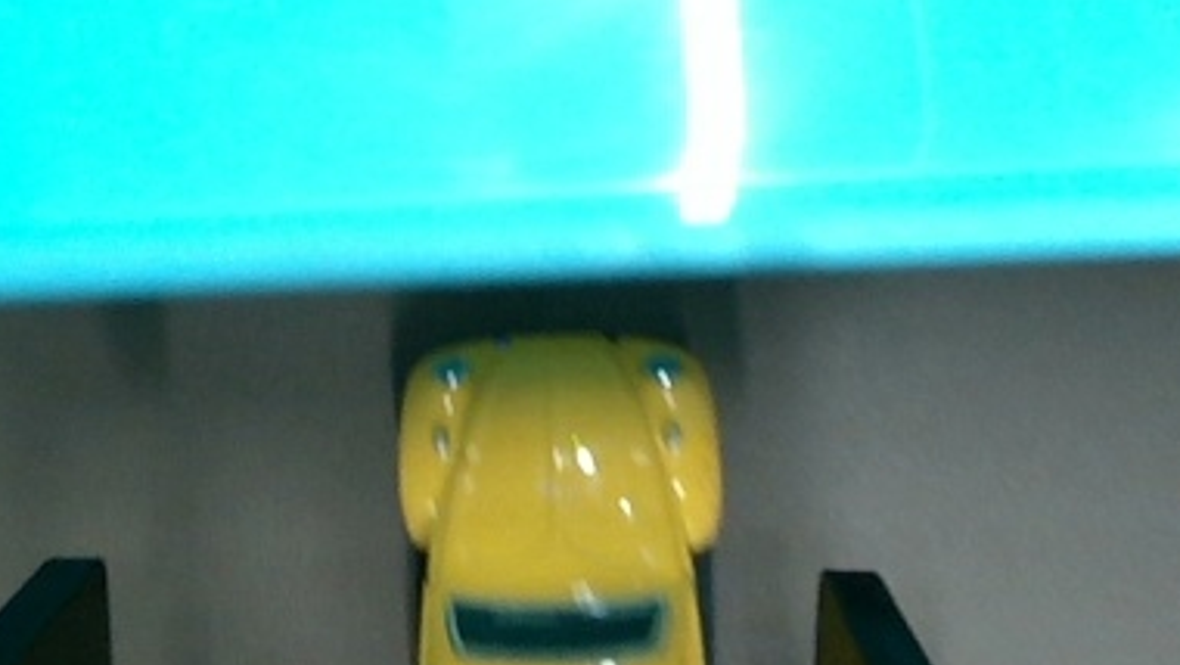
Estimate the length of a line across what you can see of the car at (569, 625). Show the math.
Physical size ≈ 4.0 cm
Edges: (417, 629), (706, 622)
Size in the image = √((706 − 417)² + (629 − 622)²) = 289 px
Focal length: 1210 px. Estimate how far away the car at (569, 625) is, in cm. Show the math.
Distance from the camera = focal length × physical size ÷ size in the image = 1210 × 4.0 ÷ 289 = 16.7 cm
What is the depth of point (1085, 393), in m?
0.187
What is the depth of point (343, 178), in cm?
19.2
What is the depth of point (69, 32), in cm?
19.6
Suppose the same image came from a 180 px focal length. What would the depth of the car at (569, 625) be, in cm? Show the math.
Distance from the camera = focal length × physical size ÷ size in the image = 180 × 4.0 ÷ 289 = 2.5 cm
